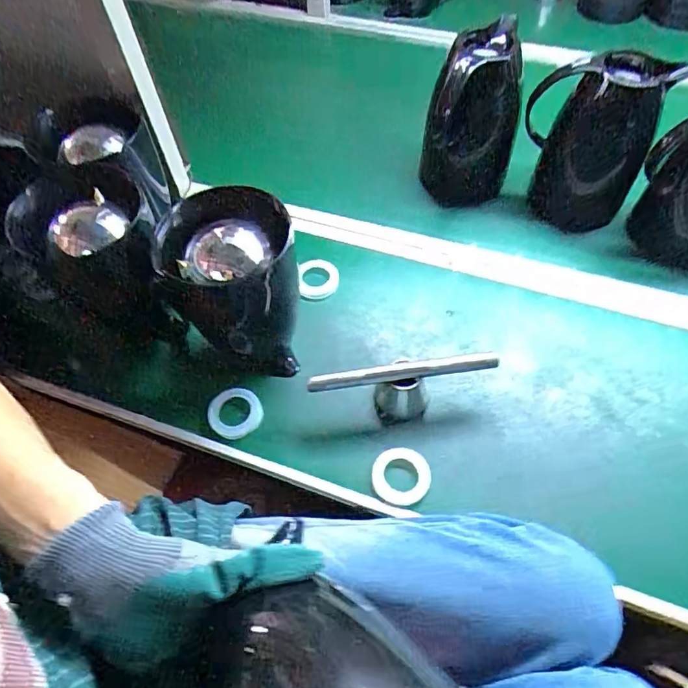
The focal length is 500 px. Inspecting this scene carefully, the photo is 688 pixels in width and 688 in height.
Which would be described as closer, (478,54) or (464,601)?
(464,601)

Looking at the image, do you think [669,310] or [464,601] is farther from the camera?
[669,310]

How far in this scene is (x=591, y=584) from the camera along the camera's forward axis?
384mm

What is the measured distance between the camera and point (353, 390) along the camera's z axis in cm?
57.0

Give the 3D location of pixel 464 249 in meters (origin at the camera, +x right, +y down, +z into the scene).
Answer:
(0.161, -0.127, 0.678)

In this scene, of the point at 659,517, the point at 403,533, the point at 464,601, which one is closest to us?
the point at 464,601

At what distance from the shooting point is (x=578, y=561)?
0.392 m

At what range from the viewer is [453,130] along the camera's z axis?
66.7cm

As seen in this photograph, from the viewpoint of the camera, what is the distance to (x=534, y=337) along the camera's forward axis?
614 millimetres

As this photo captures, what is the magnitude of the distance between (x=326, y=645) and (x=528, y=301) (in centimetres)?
48.5

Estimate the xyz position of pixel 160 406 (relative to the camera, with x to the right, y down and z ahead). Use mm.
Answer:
(-230, 78, 631)

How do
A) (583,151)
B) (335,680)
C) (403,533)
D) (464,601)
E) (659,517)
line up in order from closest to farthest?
(335,680) → (464,601) → (403,533) → (659,517) → (583,151)

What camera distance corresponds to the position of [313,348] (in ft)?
2.021

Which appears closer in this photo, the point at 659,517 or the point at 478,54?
the point at 659,517

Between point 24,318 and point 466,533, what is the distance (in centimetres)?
52.2

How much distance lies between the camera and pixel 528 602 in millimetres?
369

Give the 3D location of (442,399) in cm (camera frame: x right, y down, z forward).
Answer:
(11.2, 6.3, 57.2)

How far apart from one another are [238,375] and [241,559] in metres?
0.304

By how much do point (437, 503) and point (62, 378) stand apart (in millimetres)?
463

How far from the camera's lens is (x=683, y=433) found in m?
0.542

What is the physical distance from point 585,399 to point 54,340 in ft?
2.014

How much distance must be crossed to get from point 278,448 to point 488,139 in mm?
521

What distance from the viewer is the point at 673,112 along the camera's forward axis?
0.607 metres
